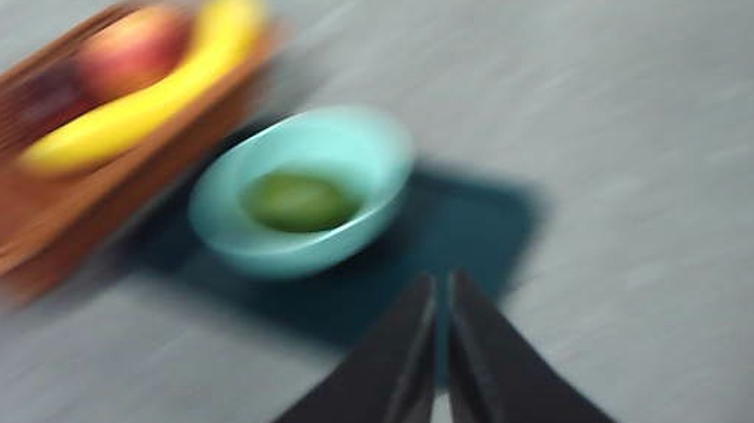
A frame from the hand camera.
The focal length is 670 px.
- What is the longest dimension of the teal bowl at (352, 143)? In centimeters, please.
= 16.9
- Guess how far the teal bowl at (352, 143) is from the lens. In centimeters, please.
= 47.7
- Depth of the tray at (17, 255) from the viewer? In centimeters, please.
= 39.4
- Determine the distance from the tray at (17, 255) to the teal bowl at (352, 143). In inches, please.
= 8.4
